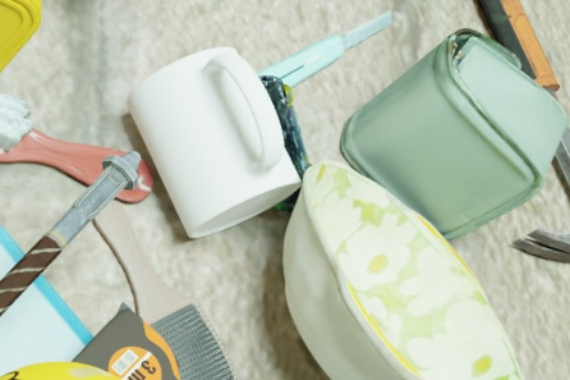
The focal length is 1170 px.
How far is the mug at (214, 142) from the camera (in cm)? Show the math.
Opposite edges: (179, 59), (255, 217)
Physical size across the view: about 10.2 cm
Apparent size = sqrt((255 - 179)^2 + (217 - 59)^2) = 175 px
Distance = focal length * physical size / apparent size = 1170 * 10.2 / 175 = 68.2 cm
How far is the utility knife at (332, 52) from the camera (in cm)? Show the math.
Opposite edges: (264, 77), (393, 13)
Physical size across the view: about 10.0 cm
Apparent size = sqrt((393 - 264)^2 + (77 - 13)^2) = 144 px
Distance = focal length * physical size / apparent size = 1170 * 10.0 / 144 = 81.2 cm
